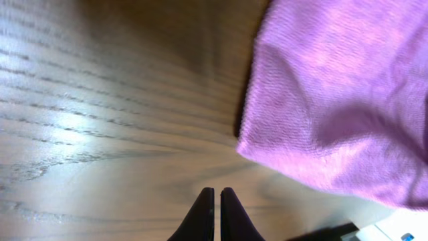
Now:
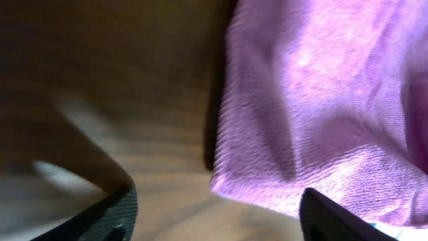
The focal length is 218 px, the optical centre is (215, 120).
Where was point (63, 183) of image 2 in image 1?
[143, 137]
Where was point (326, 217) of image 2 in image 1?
on the gripper
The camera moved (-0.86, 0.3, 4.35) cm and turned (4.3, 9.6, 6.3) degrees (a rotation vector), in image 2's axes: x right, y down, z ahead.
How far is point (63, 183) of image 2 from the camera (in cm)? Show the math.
In image 1: (143, 137)
Lens distortion: small
With the camera's turn undone = (143, 137) rotated by (-4.3, -9.6, -6.3) degrees = (102, 166)
Parallax in x = 102 - 63 = 39 px
Pixels from centre = 102 - 215 = -113 px
Depth = (focal length × move right - pixels from centre × move ahead) / parallax = (218 × (-0.86) - (-113) × 4.35) / 39 = (-187.48 - (-491.55)) / 39 = 304.07 / 39 = 7.8 cm
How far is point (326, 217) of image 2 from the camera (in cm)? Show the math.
In image 1: it moves with the camera, so can't triangulate
Depth ≈ 7.1 cm
